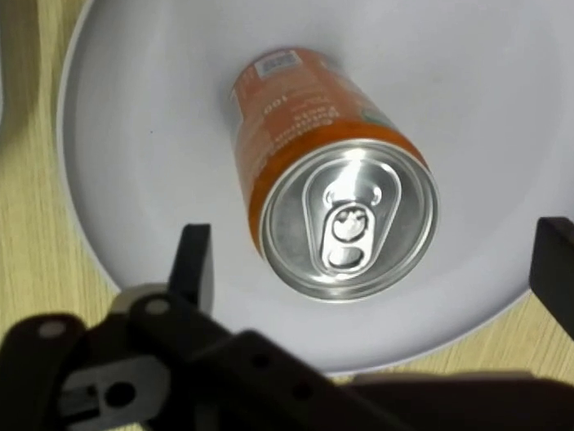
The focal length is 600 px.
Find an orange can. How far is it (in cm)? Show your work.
Pixel: (333, 172)
Endpoints: (254, 241), (384, 114)
Size in pixels = sqrt((384 - 254)^2 + (241 - 114)^2) = 182 px
Real size: about 5.3 cm
Depth = focal length * real size / size in pixels = 600 * 5.3 / 182 = 17.5 cm
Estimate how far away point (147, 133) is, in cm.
26.0
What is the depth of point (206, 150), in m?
0.27
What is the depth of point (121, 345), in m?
0.11
